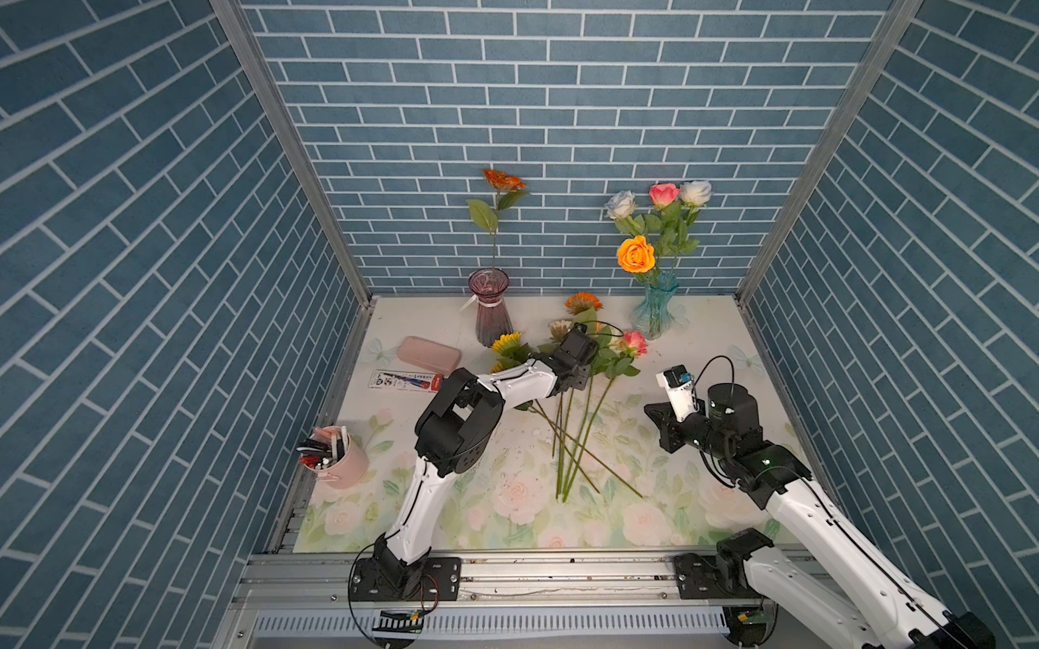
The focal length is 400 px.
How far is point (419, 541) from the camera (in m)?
0.64
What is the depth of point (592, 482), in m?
0.87
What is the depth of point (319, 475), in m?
0.78
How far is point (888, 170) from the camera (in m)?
0.76
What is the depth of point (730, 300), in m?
1.25
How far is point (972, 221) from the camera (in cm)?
60.9
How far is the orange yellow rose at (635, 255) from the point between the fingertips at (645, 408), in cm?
31.4
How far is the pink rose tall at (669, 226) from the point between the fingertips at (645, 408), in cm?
45.6
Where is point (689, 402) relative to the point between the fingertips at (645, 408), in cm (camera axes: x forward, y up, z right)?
-10.5, 3.1, 4.9
